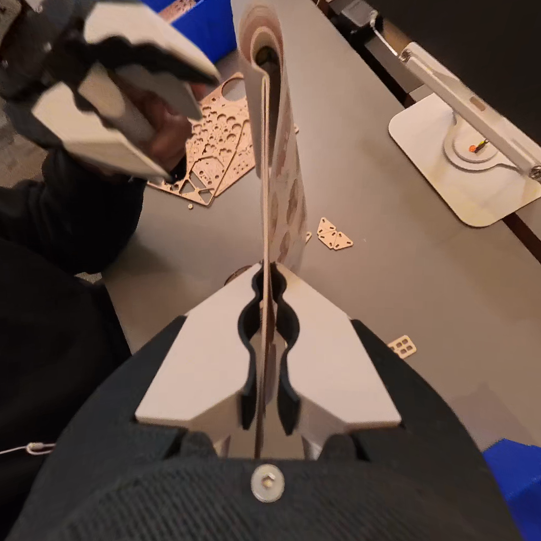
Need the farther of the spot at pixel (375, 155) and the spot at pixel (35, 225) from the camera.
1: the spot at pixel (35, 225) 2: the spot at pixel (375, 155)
2
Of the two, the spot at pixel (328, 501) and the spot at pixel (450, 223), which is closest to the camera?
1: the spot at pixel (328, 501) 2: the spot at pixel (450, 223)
1
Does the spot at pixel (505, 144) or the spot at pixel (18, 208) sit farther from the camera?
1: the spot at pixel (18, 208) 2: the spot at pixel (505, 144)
1
